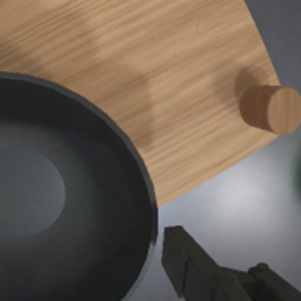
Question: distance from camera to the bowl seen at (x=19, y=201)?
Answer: 0.203 metres

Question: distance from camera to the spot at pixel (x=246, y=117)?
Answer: 0.220 metres

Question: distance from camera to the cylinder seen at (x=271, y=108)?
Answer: 0.192 metres

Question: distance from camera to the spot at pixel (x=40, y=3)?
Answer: 0.183 metres

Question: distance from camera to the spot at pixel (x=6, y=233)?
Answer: 0.206 metres

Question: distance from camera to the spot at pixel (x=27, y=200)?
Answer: 0.204 metres

